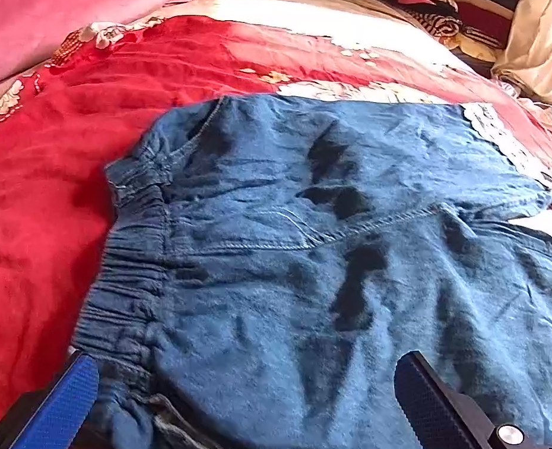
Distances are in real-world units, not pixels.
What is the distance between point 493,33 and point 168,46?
5.700ft

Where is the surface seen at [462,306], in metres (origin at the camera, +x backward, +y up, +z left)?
(-0.195, -0.046, -0.113)

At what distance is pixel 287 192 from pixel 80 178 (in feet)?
0.533

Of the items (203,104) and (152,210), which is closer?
(152,210)

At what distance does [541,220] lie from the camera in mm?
327

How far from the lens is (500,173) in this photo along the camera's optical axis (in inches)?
14.28

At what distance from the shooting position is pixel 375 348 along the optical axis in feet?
0.577

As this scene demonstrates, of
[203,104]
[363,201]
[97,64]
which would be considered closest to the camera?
[363,201]

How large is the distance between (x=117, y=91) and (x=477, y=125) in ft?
1.506

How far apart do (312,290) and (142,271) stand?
0.094m

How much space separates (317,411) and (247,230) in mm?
111

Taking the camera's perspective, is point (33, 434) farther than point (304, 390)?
No

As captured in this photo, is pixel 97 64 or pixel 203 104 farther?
pixel 97 64

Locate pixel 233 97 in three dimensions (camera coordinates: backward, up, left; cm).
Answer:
(-30.3, 11.0, 3.5)

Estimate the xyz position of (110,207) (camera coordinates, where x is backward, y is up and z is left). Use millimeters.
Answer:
(-242, 14, 117)

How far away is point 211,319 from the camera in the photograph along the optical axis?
17.6 centimetres

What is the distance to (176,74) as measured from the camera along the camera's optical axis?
400mm

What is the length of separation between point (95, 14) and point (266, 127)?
0.504 metres

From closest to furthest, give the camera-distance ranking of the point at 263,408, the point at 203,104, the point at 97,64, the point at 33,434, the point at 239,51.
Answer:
the point at 33,434 < the point at 263,408 < the point at 203,104 < the point at 97,64 < the point at 239,51

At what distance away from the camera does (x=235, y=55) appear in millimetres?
474

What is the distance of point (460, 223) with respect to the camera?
0.785 feet

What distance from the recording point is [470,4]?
1.405 m

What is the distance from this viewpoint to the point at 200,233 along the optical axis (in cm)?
20.7
